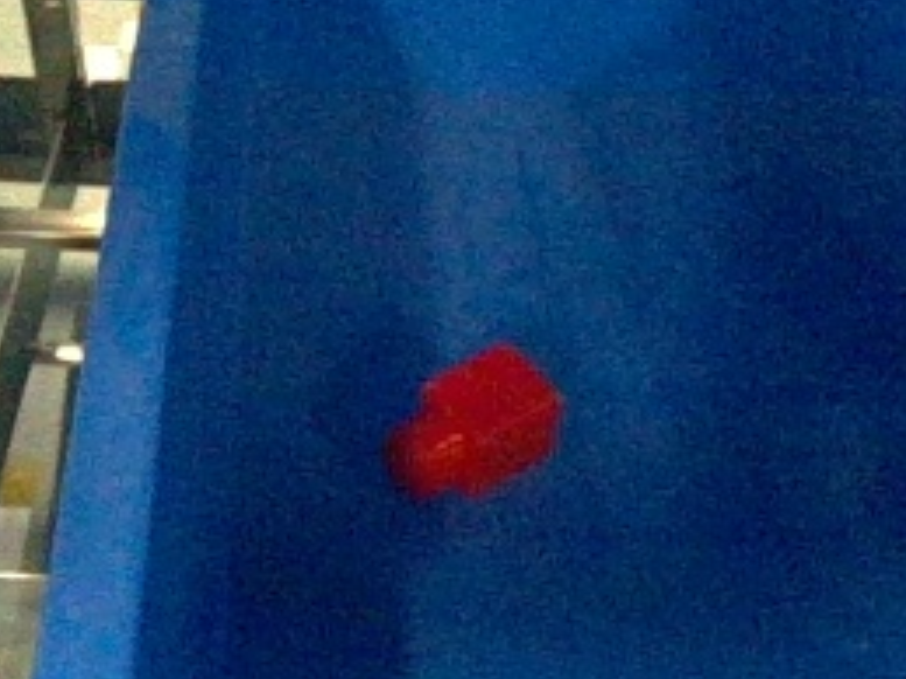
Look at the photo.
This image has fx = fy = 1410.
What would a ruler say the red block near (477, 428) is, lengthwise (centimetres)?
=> 6cm
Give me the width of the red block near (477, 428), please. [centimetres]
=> 4cm
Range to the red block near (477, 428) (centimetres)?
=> 46cm
